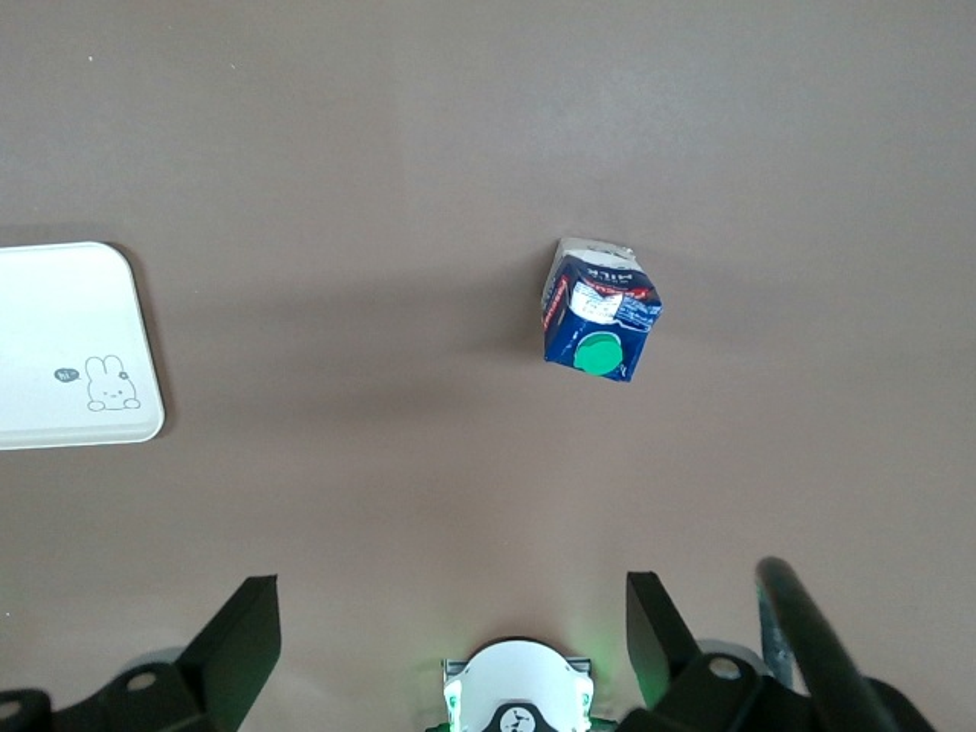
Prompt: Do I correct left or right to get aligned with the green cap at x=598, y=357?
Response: Right.

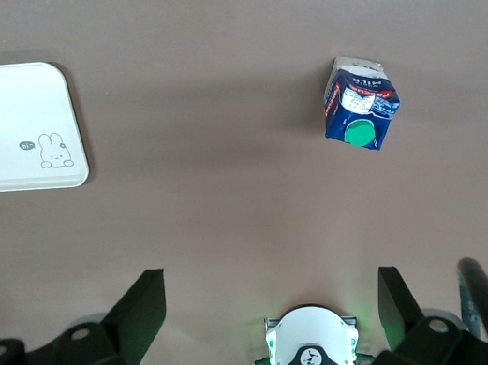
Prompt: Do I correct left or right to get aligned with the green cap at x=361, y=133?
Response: Right.

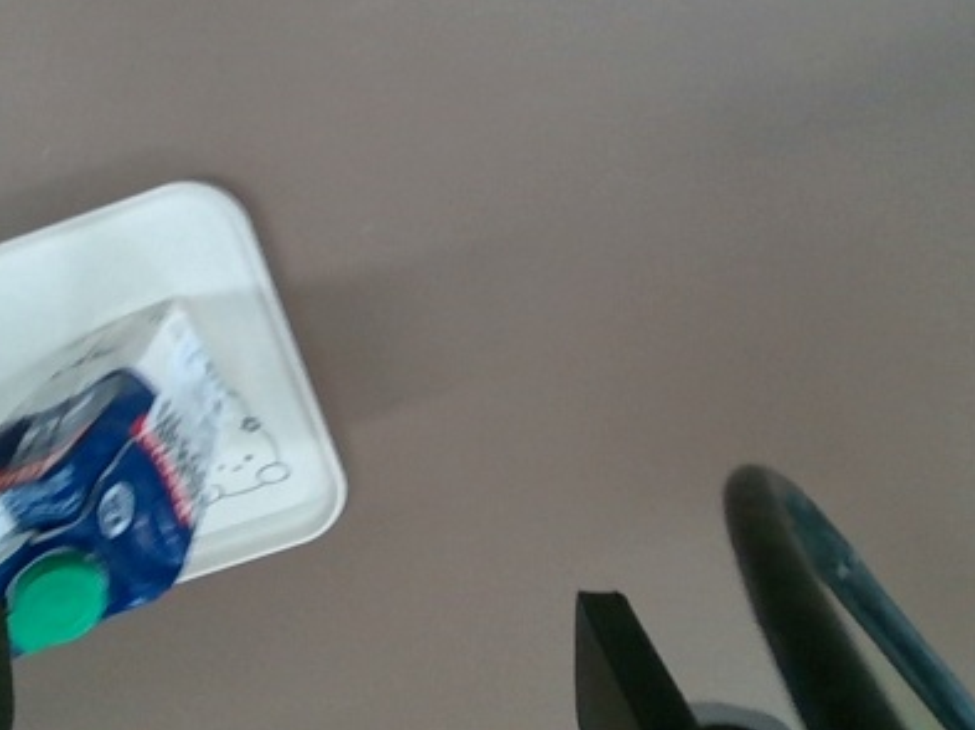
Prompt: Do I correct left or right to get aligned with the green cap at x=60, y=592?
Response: Left.

